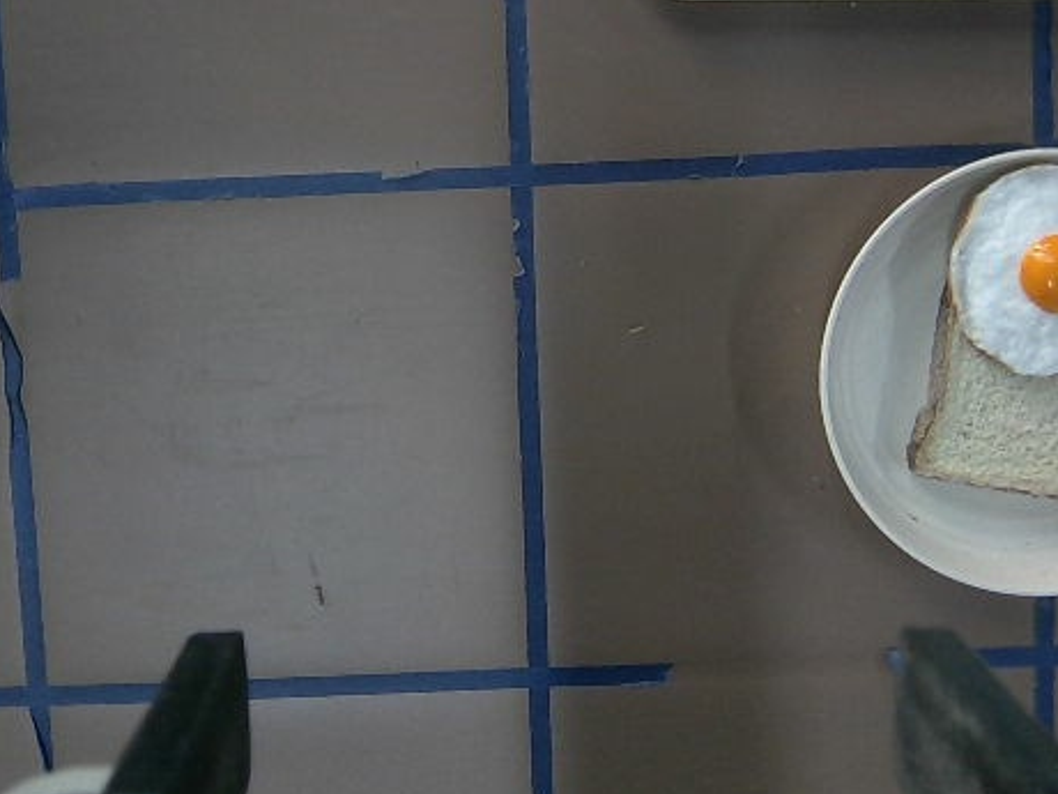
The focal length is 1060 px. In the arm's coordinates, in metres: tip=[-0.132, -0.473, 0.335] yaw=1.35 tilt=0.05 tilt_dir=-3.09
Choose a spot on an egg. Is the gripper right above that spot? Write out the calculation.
Egg: at (1054, 258)
Spot straight below the gripper: (516, 355)
Error right in the image: about 0.231 m
Error up in the image: about 0.044 m
Image right, in the arm's axes = (cos(yaw), sin(yaw)) = (cos(1.35), sin(1.35)) = (0.219, 0.976)
Image up, in the arm's axes = (-sin(yaw), cos(yaw)) = (-0.976, 0.219)
Move = error right * image right + error up * image up = 0.231 * (0.219, 0.976) + 0.044 * (-0.976, 0.219) = (0.008, 0.235) m
New position = tip + move = (-0.132, -0.473) + (0.008, 0.235) = (-0.124, -0.238) m
Length of the move = sqrt(0.008^2 + 0.235^2) = 0.235 m
Lined up (within 0.02 m)? 0.235 >= 0.02, so no
